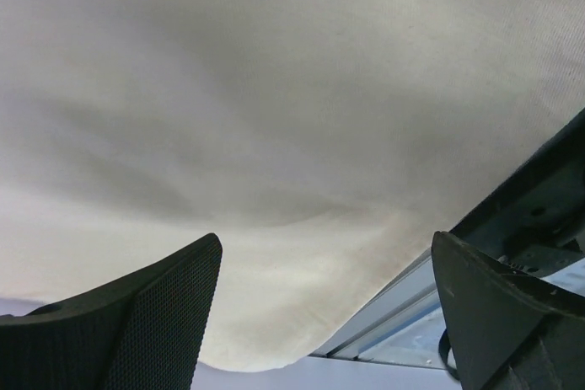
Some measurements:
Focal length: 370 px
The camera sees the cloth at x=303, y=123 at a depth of 13 centimeters.
